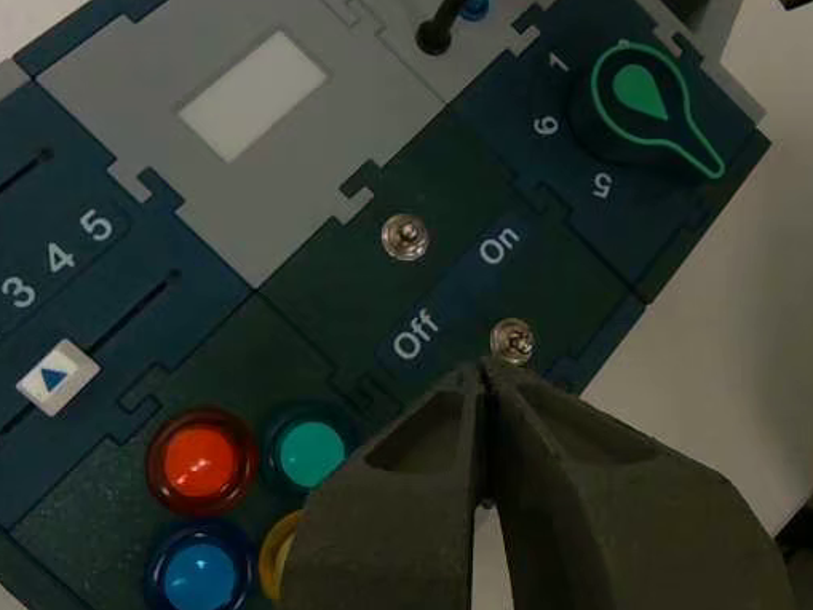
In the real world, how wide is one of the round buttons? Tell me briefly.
Approximately 0.032 meters.
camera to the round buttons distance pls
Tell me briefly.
0.208 meters or so.
